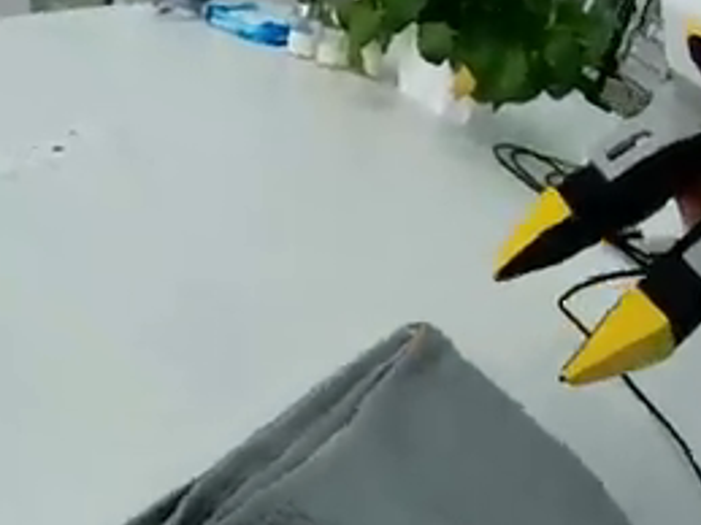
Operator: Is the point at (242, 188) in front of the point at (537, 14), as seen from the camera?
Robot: Yep
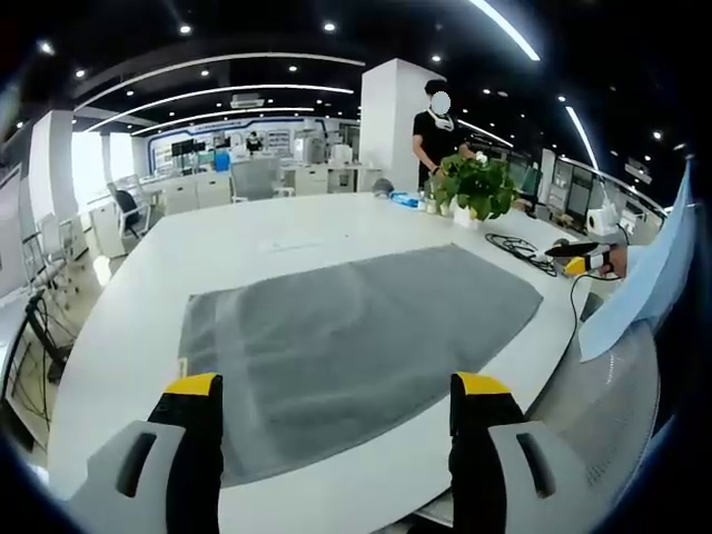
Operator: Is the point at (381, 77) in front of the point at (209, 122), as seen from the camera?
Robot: Yep
